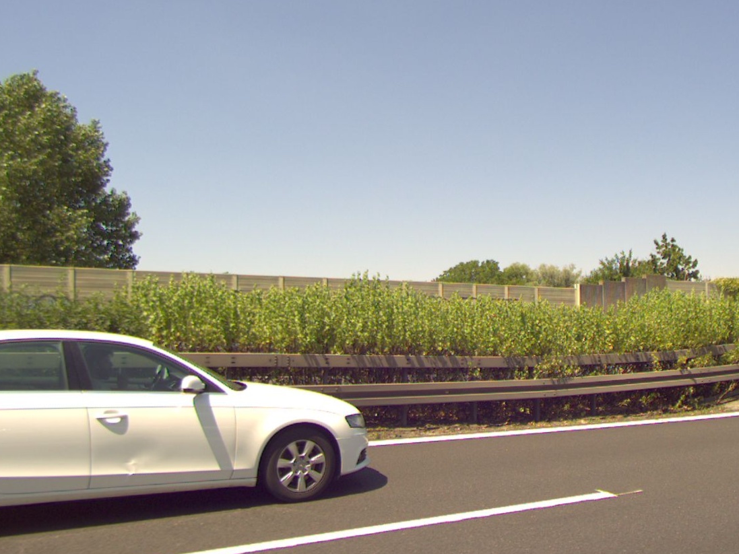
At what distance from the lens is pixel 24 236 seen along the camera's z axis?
3397cm

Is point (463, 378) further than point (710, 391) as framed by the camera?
No

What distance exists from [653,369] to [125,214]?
108 feet

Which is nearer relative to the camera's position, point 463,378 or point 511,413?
point 463,378

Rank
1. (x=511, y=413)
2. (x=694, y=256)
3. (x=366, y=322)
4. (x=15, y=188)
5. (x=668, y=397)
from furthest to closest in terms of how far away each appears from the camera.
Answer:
(x=694, y=256)
(x=15, y=188)
(x=668, y=397)
(x=511, y=413)
(x=366, y=322)

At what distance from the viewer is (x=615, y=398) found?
41.4ft

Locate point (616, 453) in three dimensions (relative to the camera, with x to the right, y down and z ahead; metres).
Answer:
(2.95, 2.03, 7.53)

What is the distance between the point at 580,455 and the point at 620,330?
18.1 ft

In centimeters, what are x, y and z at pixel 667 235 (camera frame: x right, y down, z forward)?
(2394, -320, 5104)

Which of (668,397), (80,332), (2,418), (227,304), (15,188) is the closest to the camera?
(2,418)

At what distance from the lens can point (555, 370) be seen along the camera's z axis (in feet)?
37.9

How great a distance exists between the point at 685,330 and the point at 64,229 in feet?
98.9

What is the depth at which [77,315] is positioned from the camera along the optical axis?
8.93 meters

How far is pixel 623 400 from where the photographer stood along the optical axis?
12.5 m

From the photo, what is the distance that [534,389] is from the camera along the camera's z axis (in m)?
11.0

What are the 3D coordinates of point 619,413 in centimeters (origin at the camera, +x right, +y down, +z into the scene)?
(438, 229, 1104)

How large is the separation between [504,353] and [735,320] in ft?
20.5

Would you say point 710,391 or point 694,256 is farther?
point 694,256

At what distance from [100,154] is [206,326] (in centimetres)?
3021

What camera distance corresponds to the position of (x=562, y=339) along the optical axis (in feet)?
38.4

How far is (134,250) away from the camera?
129 feet

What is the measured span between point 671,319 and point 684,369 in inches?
41.4

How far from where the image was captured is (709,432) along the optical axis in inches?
355
